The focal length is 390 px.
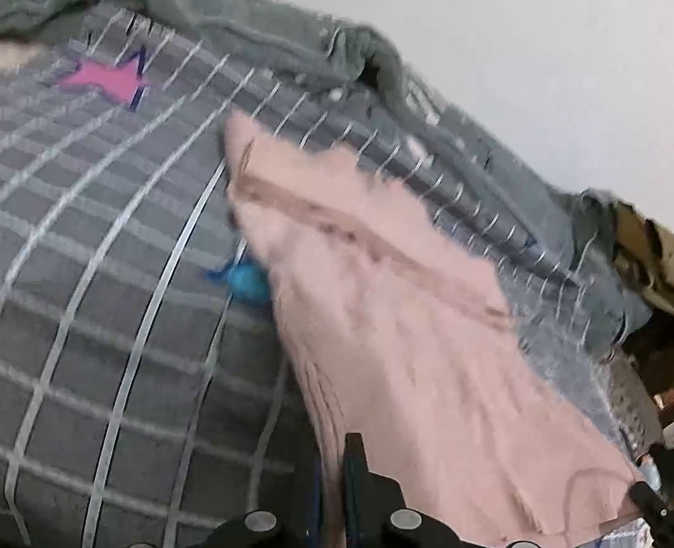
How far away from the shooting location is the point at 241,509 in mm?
166

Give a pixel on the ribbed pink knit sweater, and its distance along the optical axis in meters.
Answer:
(398, 311), 0.313 meters

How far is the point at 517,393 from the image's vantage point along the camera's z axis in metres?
0.329

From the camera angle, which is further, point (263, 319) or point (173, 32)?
point (173, 32)

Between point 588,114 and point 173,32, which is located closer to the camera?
point 173,32

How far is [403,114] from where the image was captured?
616 mm

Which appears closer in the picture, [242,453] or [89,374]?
[89,374]

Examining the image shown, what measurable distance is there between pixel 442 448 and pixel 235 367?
14.6 cm

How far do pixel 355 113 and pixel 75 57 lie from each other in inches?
16.18

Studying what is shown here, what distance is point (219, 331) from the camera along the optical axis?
0.208 metres

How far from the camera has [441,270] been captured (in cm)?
42.3

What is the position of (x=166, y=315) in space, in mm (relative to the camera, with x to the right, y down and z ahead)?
(-92, 20, 197)

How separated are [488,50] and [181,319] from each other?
3.297ft

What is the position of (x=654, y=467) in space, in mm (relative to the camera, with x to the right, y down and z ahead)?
(556, 297, 442)

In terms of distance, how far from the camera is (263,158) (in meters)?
0.350

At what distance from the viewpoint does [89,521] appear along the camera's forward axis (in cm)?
12.0

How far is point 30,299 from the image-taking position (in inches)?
6.15

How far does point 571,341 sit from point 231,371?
2.239ft
